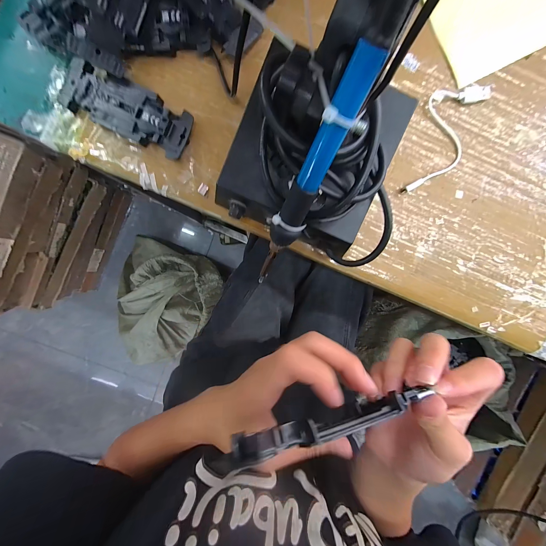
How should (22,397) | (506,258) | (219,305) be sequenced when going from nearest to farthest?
1. (506,258)
2. (219,305)
3. (22,397)

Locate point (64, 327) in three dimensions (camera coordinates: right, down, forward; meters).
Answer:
(-0.928, 0.244, 1.023)

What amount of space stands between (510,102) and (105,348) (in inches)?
56.23

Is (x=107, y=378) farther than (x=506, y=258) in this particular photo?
Yes

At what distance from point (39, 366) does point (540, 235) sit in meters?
1.63

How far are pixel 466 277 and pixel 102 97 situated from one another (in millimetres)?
402

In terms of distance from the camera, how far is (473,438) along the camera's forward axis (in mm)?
500

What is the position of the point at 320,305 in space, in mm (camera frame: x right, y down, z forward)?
(84, 57, 405)

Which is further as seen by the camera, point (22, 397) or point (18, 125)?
point (22, 397)

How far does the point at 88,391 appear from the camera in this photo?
1.07 m

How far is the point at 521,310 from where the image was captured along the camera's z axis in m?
0.24

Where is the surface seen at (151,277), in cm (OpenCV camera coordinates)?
(-37.6, 1.3, 71.0)

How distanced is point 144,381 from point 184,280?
69.2 centimetres

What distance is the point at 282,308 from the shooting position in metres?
0.42

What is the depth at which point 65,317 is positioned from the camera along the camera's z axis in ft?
3.36

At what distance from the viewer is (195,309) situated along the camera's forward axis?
743 millimetres

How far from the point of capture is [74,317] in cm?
103.1

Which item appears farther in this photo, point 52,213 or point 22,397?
point 22,397

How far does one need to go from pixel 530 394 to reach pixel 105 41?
1.14 metres

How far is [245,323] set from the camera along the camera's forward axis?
1.362 feet

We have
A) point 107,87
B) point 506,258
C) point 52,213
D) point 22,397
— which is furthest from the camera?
point 22,397

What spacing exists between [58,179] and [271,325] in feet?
2.30
